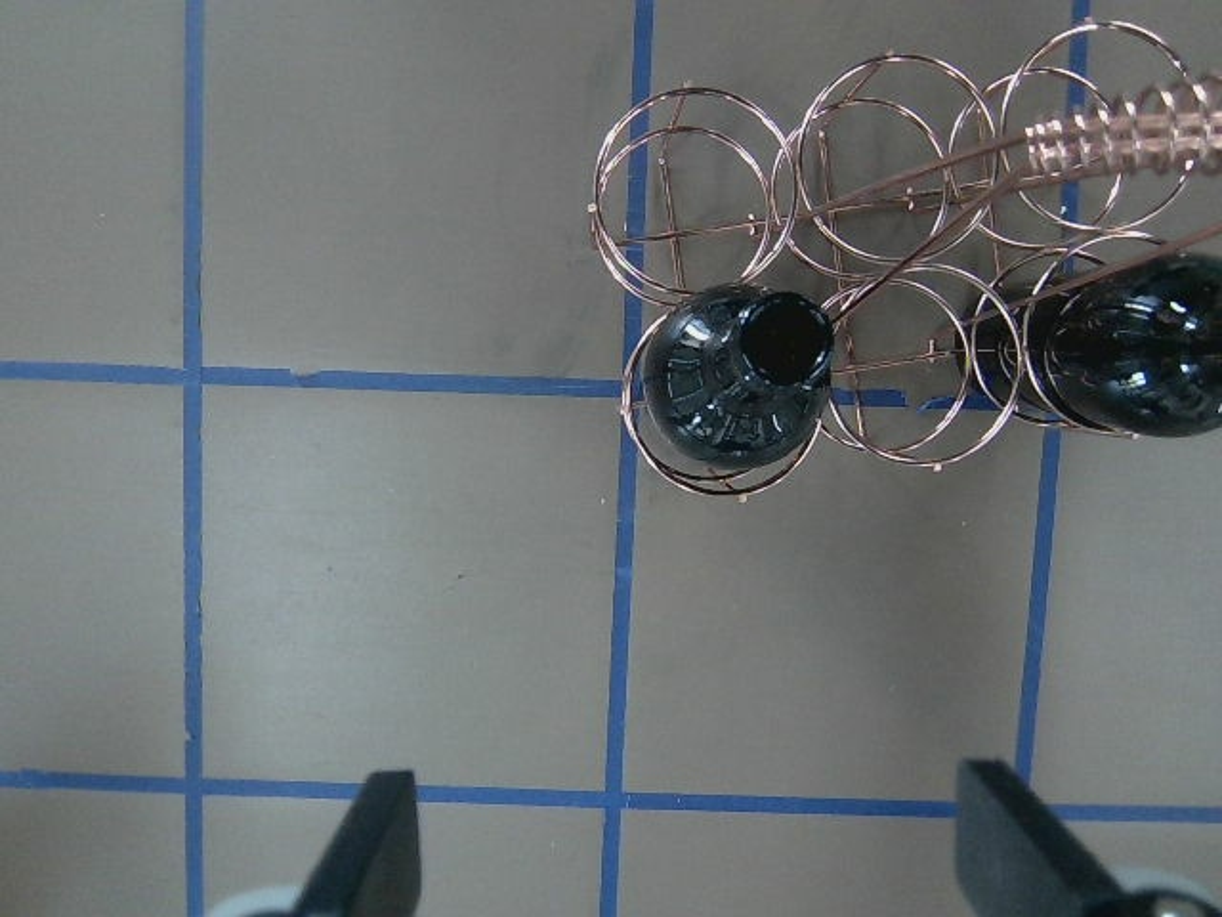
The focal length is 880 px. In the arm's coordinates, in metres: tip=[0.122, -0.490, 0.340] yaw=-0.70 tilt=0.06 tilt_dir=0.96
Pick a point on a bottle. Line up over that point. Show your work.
Bottle: pixel (715, 409)
Where the gripper would land: (642, 538)
Gap right in the image ≈ 0.024 m
Gap up in the image ≈ 0.070 m
Image right, in the arm's axes = (cos(yaw), sin(yaw)) = (cos(-0.70), sin(-0.70)) = (0.765, -0.644)
Image up, in the arm's axes = (-sin(yaw), cos(yaw)) = (0.644, 0.765)
Move = gap right × image right + gap up × image up = 0.024 × (0.765, -0.644) + 0.070 × (0.644, 0.765) = (0.063, 0.038) m
New position = tip + move = (0.122, -0.490) + (0.063, 0.038) = (0.185, -0.452) m
Distance to move = √(0.063² + 0.038²) = 0.074 m
Already lined up (within 0.02 m)? 0.074 ≥ 0.02, so no
